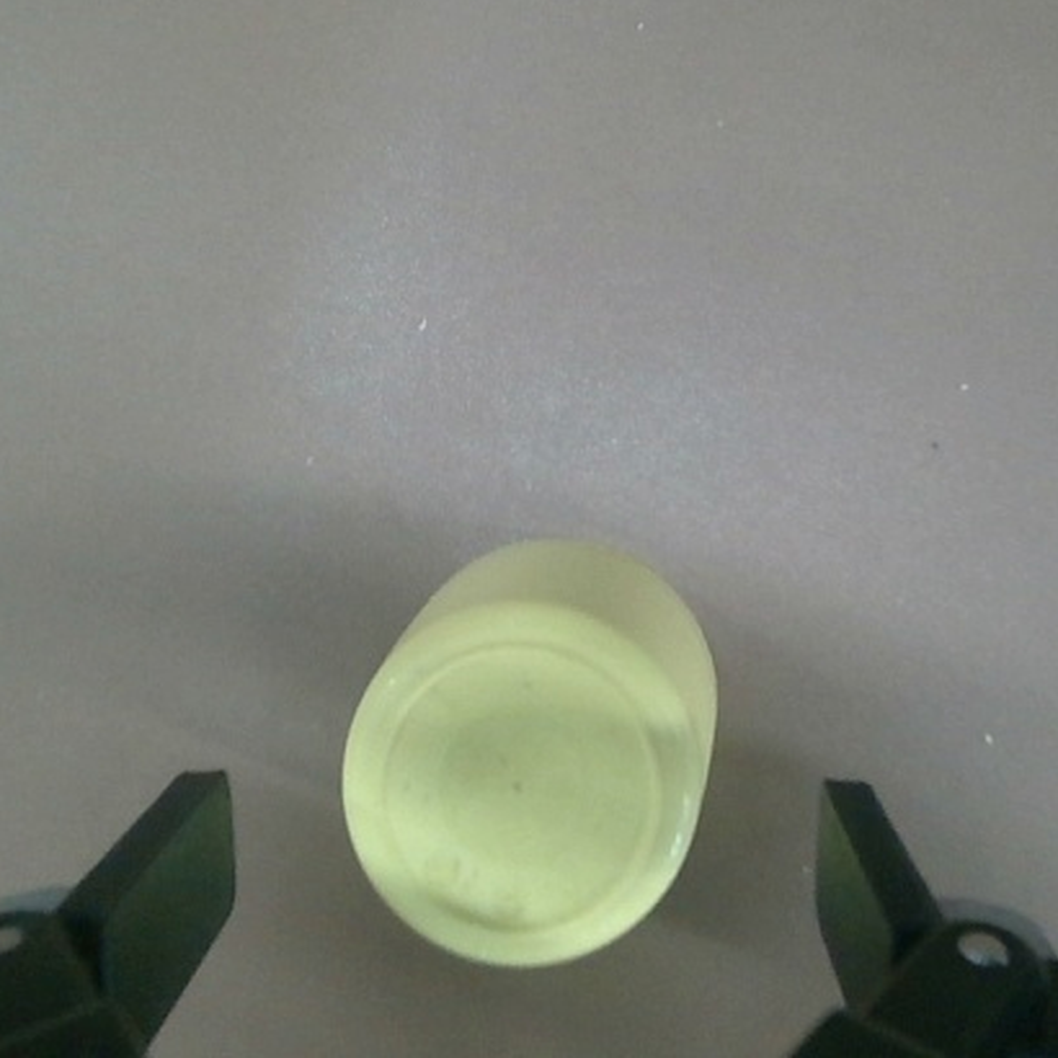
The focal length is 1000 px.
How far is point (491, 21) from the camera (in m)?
0.247
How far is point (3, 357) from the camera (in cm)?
24.2
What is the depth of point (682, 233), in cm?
24.1
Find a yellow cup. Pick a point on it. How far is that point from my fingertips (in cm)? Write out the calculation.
Where the fingertips would meet: pixel (534, 806), depth ≈ 16.4 cm
Yellow cup: pixel (535, 788), depth ≈ 14.8 cm
Ahead = object depth − fingertip depth = 14.8 − 16.4 = -1.6 cm
Right of the fingertips ≈ 0.1 cm
Down from the fingertips ≈ -0.9 cm
Distance = √(ahead² + right² + down²) = √((-1.6)² + 0.1² + (-0.9)²) = 1.8 cm
